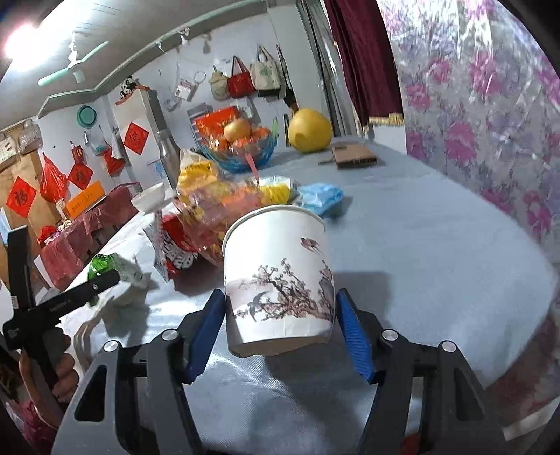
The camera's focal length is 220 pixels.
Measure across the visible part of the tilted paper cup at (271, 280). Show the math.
Real size ≈ 5.9 cm
Endpoints: (224, 284), (332, 276)
Size in pixels = √((332 - 224)² + (284 - 276)²) = 108 px
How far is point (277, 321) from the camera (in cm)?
8.9
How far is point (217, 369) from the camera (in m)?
0.13
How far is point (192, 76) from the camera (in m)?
1.86
